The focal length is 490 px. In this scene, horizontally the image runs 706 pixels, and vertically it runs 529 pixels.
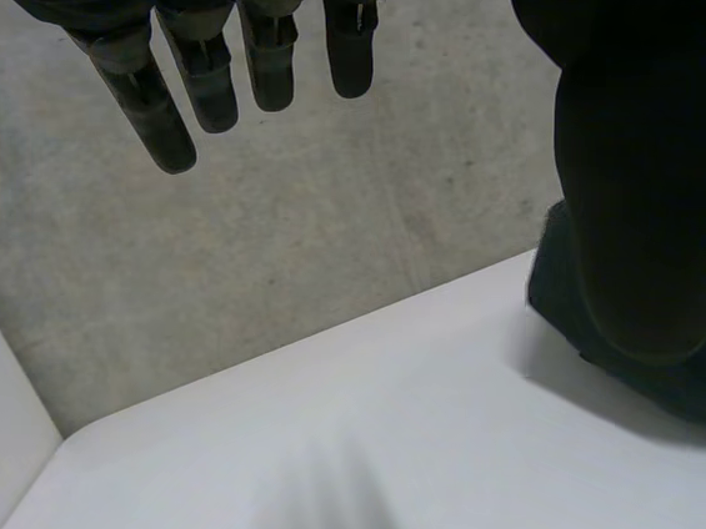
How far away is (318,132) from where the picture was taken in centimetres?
70.5

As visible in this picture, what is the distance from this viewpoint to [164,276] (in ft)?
2.289

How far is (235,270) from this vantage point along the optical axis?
0.716m

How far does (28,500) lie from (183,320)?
0.905ft

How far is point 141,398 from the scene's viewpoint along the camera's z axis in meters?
0.720

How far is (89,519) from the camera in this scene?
1.515ft

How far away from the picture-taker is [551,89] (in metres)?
0.762

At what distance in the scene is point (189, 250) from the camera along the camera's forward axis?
2.291 ft

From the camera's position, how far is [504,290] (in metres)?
0.680

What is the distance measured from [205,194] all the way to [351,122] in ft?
0.754

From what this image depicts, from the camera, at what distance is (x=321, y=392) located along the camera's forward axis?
56.7 cm

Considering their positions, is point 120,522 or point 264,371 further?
point 264,371

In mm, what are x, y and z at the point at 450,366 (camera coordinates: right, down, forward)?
(107, 112, 532)

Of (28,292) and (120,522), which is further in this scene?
(28,292)

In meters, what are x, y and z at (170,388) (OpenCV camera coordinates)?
(-0.270, 0.185, 0.725)

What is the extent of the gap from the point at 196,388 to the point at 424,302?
0.354 m

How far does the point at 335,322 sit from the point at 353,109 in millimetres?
317

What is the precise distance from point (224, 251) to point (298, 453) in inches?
13.42

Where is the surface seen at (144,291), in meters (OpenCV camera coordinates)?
(-0.293, 0.038, 0.696)

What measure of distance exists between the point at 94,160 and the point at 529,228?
649 mm

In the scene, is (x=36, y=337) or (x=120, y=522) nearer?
(x=120, y=522)
